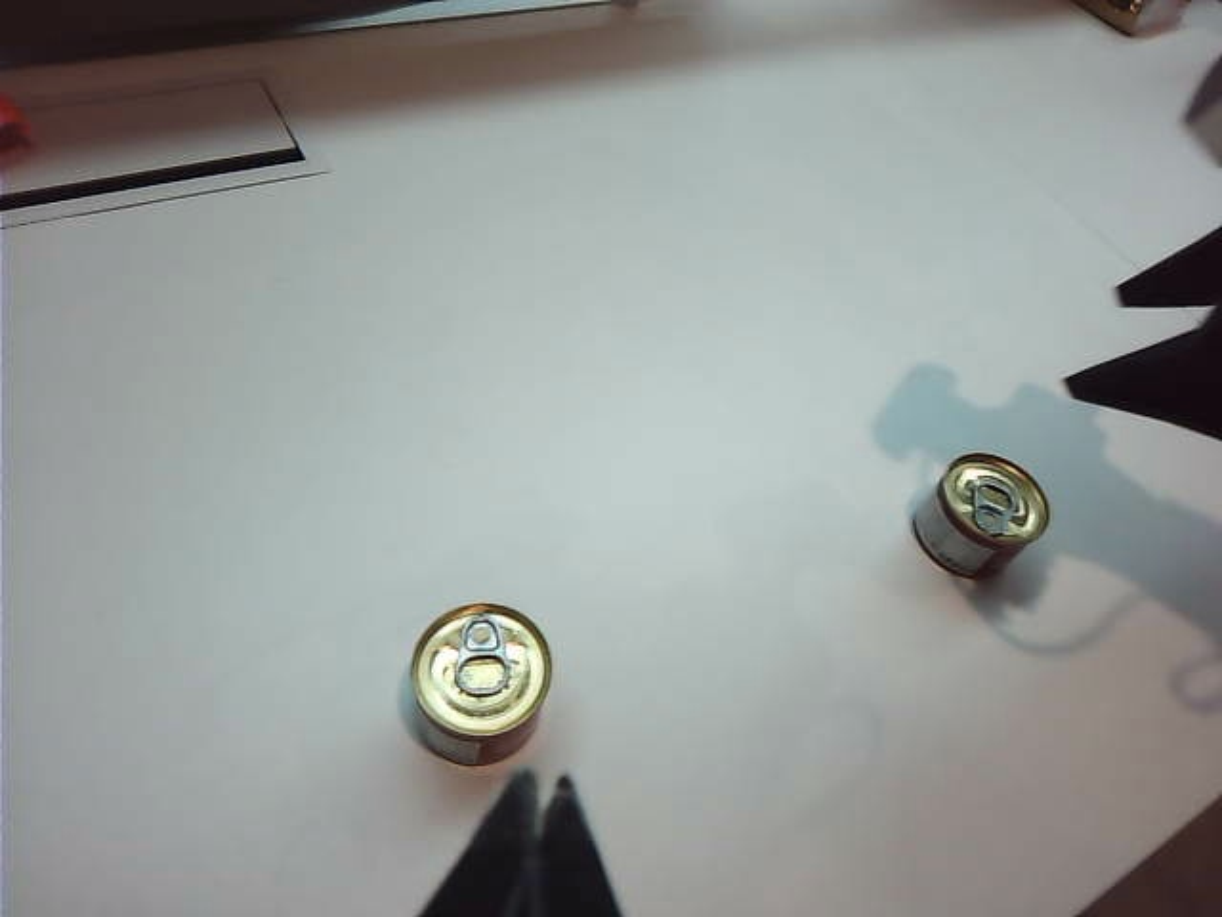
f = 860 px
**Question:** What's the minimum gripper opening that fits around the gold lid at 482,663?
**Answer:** 5.1 centimeters

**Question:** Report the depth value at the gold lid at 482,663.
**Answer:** 32.7 centimeters

